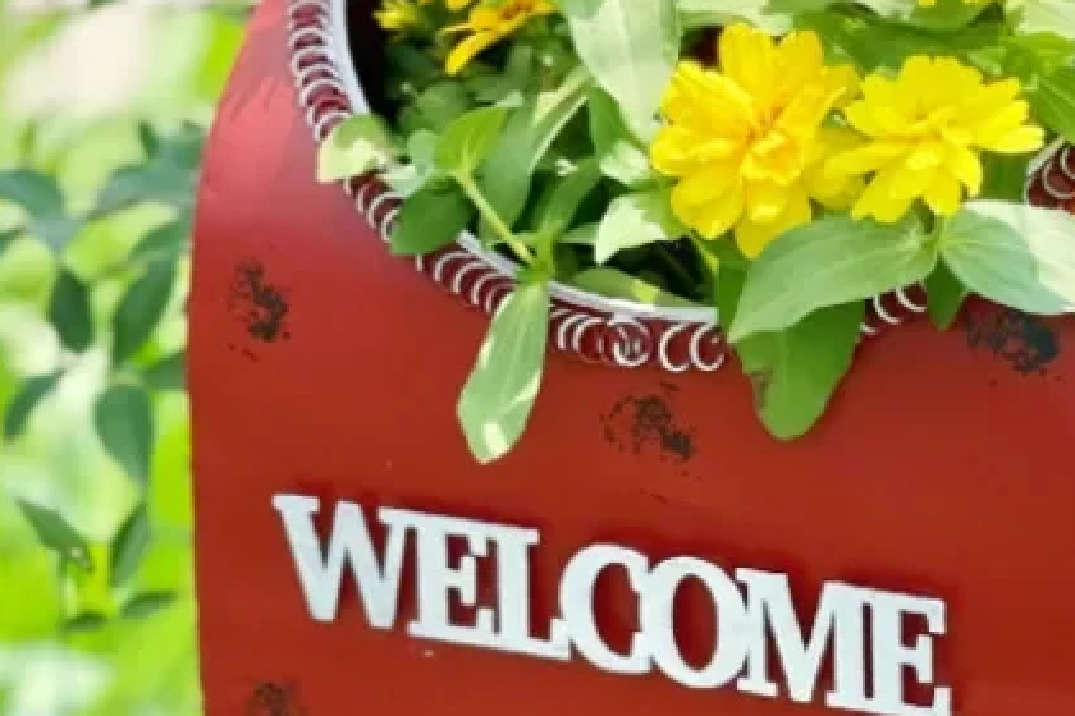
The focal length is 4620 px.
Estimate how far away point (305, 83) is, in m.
1.139
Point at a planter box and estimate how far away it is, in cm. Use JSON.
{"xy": [743, 563], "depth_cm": 109.5}
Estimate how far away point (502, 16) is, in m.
1.125
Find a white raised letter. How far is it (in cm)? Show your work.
Position in the image: (802, 645)
Opposite edges: (738, 579), (868, 707)
Span in pixels = √((868 - 738)² + (707 - 579)²) = 182 px
True span ≈ 4.3 cm
Depth = focal length · true span / span in pixels = 4620 · 4.3 / 182 = 109.2 cm
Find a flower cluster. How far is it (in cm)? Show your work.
Position in the image: (817, 157)
Opposite edges: (653, 147), (1032, 126)
Span in pixels = √((1032 - 653)² + (147 - 126)²) = 380 px
True span ≈ 8.6 cm
Depth = focal length · true span / span in pixels = 4620 · 8.6 / 380 = 104.6 cm
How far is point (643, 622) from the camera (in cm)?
111.0
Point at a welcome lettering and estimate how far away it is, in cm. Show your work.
Position in the image: (505, 614)
Opposite edges: (290, 548), (935, 671)
Span in pixels = √((935 - 290)² + (671 - 548)²) = 657 px
True span ≈ 15.8 cm
Depth = focal length · true span / span in pixels = 4620 · 15.8 / 657 = 111.1 cm
